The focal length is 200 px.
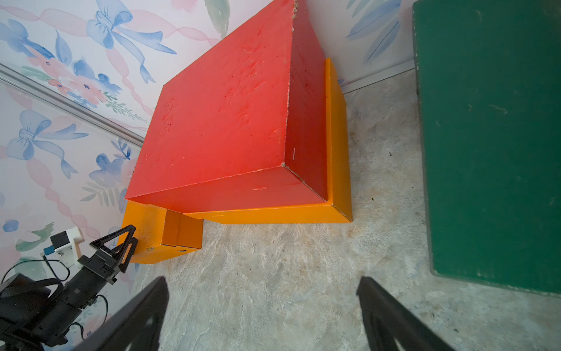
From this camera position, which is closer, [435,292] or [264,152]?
[264,152]

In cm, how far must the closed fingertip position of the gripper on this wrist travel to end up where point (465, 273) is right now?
18.2

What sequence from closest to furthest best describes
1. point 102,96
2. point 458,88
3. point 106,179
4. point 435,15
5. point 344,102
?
point 458,88 < point 435,15 < point 344,102 < point 102,96 < point 106,179

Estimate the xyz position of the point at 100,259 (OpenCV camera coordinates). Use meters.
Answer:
(-0.337, 0.156, 0.396)

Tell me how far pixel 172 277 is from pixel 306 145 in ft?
1.87

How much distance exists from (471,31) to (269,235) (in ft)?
1.36

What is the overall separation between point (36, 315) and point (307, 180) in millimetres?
515

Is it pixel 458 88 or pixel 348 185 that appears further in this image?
pixel 348 185

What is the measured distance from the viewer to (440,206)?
0.619 ft

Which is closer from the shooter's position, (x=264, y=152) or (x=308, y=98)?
(x=264, y=152)

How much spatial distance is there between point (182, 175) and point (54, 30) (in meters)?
0.51

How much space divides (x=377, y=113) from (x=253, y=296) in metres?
0.42

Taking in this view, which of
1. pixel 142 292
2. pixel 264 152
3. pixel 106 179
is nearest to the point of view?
pixel 142 292

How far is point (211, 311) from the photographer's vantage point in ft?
1.48

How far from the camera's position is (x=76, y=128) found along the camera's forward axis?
2.206ft

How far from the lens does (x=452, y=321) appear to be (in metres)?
0.24

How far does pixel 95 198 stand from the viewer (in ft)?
2.26

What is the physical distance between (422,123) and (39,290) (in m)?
0.64

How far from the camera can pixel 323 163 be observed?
26.2 centimetres

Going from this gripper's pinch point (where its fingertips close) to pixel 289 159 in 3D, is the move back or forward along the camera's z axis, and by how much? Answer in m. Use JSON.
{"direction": "forward", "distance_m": 0.082}

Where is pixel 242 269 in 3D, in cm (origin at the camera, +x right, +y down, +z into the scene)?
(-5.6, 19.5, 44.1)

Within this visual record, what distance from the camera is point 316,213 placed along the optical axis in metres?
0.30

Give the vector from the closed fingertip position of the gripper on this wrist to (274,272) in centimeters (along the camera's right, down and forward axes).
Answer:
(1.2, 13.1, 30.0)

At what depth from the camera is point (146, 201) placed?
1.181 ft

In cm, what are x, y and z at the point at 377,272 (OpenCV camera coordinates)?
(16.6, 13.6, 29.6)

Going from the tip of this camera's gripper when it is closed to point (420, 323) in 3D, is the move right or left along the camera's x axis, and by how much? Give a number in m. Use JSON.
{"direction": "right", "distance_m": 0.050}

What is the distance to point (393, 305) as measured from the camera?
73 millimetres
